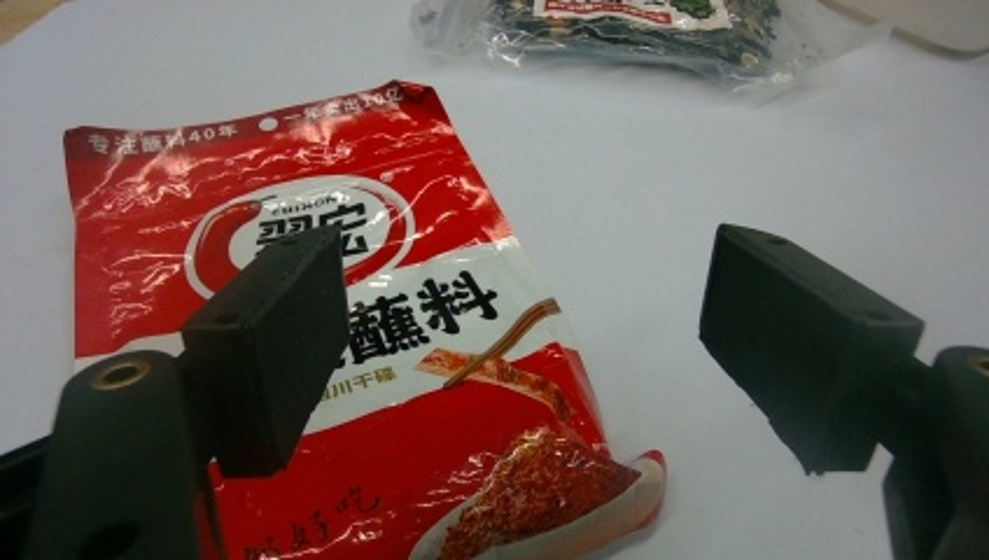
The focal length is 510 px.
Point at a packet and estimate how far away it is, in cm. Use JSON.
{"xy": [747, 40], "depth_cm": 29.8}
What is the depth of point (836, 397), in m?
0.07
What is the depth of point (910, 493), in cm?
6.4
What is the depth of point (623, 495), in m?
0.13
